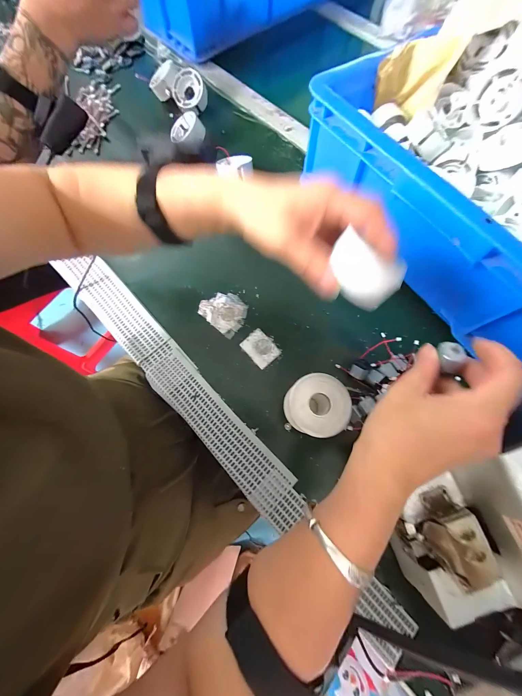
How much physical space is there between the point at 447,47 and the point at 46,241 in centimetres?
48.0

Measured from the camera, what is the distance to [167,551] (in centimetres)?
33.0

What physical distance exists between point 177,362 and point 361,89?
0.413 meters

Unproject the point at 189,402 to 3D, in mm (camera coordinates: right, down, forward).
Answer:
(-91, 70, 326)

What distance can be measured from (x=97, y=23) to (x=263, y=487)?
0.628 meters

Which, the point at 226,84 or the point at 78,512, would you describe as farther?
the point at 226,84

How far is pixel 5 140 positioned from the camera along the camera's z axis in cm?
33.5

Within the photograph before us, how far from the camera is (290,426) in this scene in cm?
31.5

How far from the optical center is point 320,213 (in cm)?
18.3

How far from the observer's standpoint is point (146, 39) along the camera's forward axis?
498 mm

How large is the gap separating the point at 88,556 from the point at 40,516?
49 millimetres

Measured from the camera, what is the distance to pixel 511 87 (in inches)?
10.93

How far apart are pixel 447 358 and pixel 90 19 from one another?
1.906 ft

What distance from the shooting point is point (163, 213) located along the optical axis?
0.749 ft

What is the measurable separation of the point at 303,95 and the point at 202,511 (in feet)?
2.672

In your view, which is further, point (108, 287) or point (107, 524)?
point (108, 287)

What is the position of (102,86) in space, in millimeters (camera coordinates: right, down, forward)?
(-296, -488, 477)

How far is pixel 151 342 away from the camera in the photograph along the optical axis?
1.136 feet

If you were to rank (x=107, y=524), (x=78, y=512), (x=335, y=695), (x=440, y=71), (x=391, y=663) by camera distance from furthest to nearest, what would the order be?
(x=335, y=695), (x=440, y=71), (x=391, y=663), (x=107, y=524), (x=78, y=512)

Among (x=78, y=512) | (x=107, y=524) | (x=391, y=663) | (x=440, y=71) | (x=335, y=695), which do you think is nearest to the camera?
(x=78, y=512)

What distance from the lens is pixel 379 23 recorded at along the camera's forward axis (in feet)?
1.751

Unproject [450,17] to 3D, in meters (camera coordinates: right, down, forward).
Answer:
(0.215, -0.375, 0.290)

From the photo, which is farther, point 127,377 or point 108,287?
point 127,377
